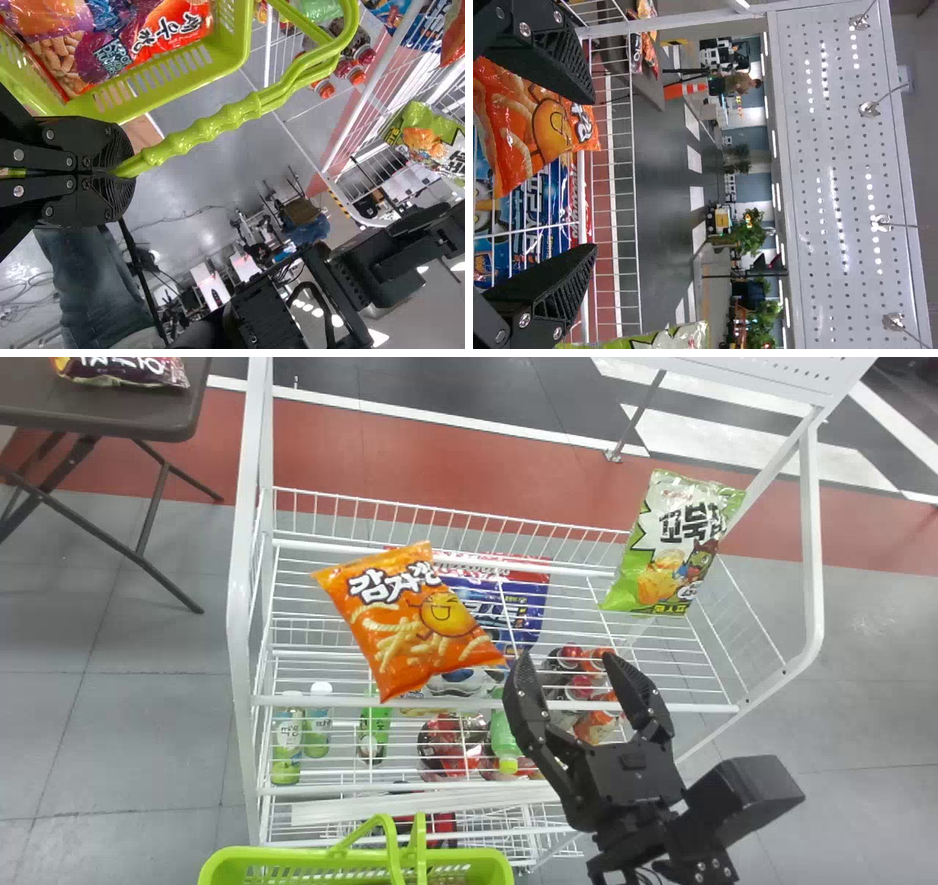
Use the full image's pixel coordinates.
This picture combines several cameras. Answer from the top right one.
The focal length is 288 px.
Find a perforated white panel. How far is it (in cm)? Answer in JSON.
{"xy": [843, 182], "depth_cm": 44.6}
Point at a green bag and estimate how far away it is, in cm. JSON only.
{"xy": [684, 337], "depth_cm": 44.5}
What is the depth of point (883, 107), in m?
0.45
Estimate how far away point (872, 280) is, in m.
0.43
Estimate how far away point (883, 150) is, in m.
0.44
